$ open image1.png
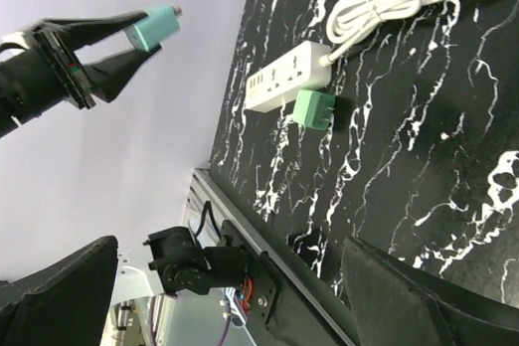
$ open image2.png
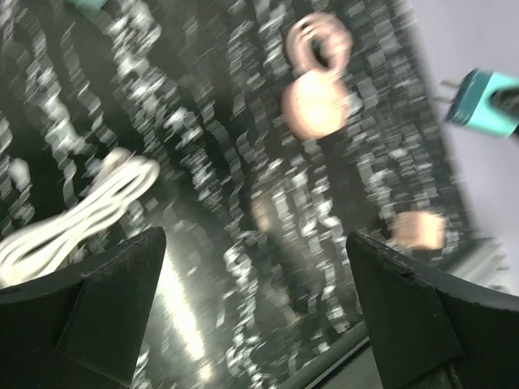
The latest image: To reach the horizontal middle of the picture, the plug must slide left.
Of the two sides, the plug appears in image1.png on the left.
